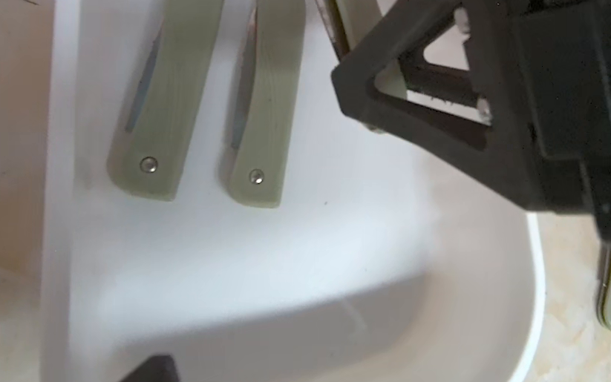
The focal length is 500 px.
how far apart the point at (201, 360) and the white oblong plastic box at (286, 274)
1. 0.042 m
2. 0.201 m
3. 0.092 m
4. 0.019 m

1

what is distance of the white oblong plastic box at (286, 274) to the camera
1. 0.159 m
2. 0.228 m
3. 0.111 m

2

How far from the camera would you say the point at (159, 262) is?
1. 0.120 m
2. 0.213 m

2

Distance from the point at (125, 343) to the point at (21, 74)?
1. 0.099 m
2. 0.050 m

1

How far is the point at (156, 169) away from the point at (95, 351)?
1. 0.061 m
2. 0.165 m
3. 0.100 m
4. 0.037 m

1

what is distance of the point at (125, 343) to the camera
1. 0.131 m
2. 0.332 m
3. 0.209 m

3

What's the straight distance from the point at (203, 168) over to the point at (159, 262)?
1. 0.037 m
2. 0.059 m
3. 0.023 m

1

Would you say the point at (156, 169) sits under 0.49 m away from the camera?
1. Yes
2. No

1

